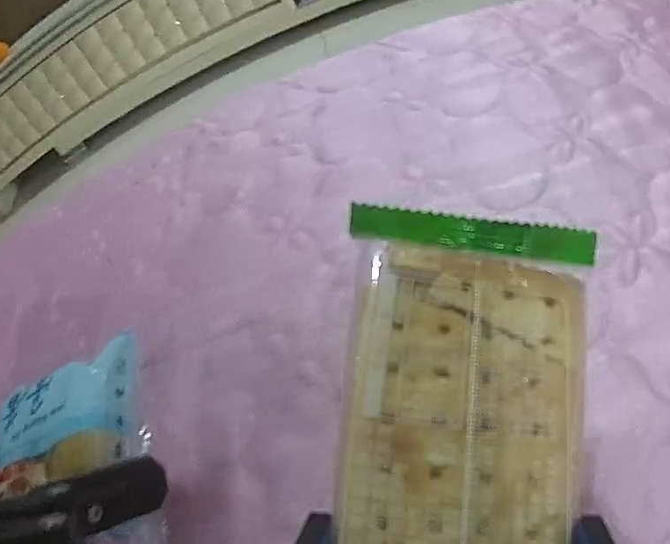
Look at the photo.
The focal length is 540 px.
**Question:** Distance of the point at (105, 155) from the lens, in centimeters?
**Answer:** The depth is 139.5 cm.

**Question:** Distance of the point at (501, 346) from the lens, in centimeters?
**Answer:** The depth is 12.3 cm.

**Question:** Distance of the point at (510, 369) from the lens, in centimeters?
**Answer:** The depth is 12.0 cm.

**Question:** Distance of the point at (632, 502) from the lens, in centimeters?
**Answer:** The depth is 13.9 cm.

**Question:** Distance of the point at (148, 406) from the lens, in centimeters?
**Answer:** The depth is 23.9 cm.

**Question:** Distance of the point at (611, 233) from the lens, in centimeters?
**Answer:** The depth is 20.1 cm.

